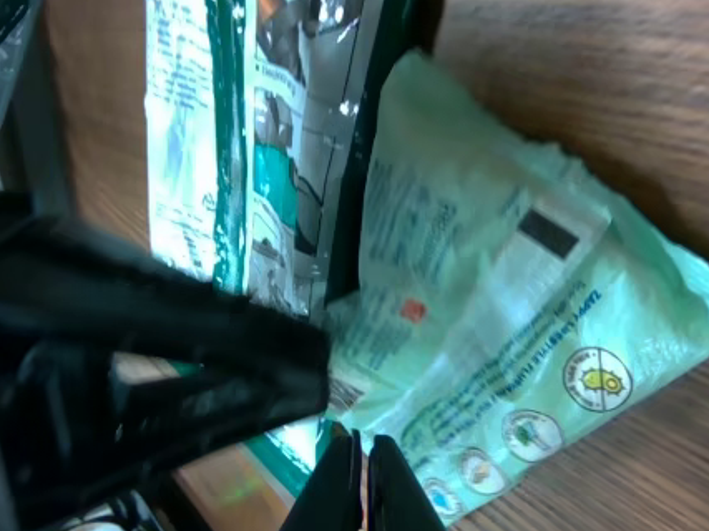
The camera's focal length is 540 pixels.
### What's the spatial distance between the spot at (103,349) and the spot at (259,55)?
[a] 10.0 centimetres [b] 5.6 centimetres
a

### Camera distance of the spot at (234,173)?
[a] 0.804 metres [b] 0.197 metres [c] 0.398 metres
b

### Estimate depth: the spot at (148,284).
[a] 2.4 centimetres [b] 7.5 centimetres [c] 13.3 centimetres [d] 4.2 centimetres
c

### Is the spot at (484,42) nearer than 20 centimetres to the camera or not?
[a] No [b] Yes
b

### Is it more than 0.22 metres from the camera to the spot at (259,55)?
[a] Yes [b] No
b

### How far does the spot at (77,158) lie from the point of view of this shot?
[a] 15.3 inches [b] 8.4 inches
a

